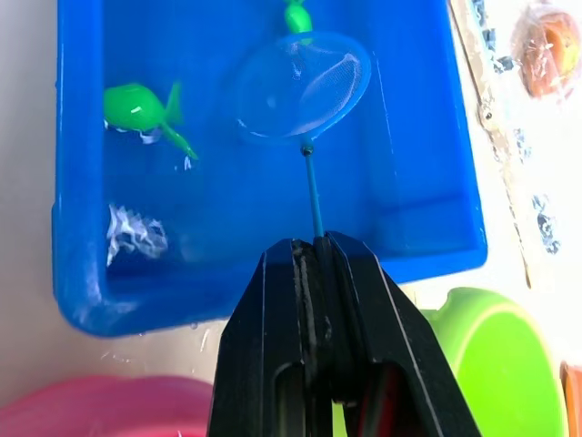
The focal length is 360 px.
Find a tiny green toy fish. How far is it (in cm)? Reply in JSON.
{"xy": [297, 18], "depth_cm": 20.4}
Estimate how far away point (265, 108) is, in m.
0.181
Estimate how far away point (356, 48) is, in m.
0.180
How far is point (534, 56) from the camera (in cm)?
42.8
